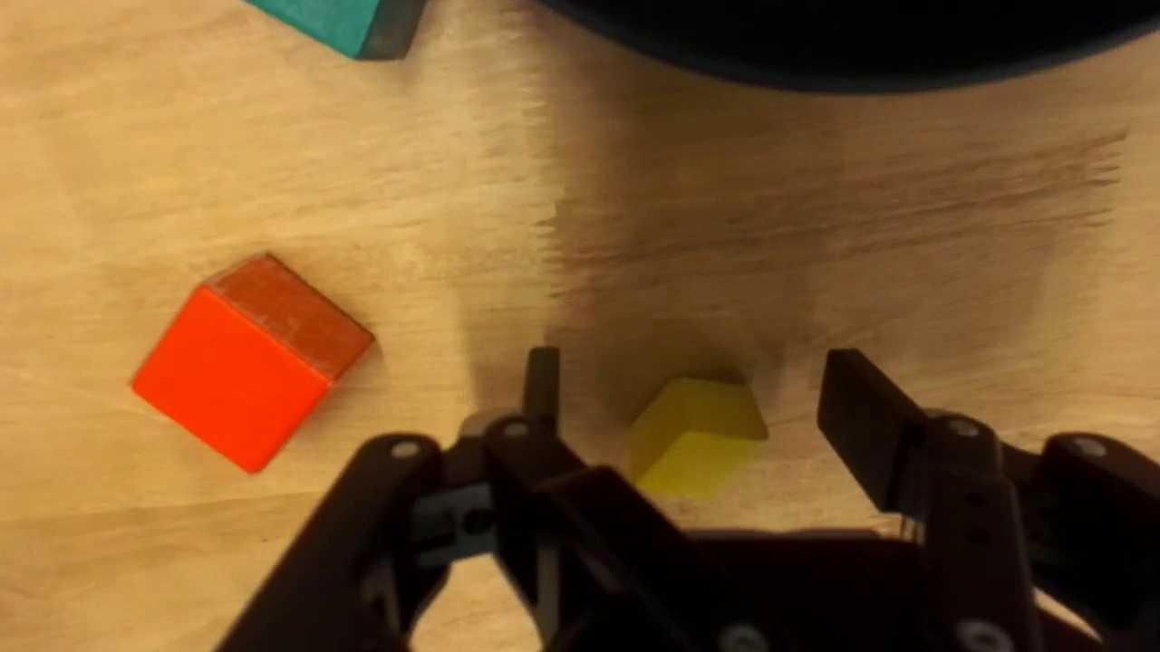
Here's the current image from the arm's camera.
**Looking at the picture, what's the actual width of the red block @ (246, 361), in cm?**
Roughly 3.7 cm.

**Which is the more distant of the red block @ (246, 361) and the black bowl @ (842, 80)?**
The red block is further away.

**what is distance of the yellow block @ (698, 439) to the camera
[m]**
That's 0.153 m.

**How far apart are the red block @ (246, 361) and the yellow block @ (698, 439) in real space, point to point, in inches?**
I get 4.2 in.

